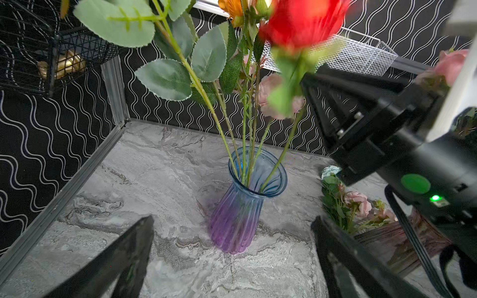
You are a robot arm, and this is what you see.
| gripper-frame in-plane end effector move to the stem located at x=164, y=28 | 4.6 cm to the left; 10.0 cm up |
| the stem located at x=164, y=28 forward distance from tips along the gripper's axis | 7.2 cm |
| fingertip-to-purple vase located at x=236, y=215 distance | 22.8 cm |
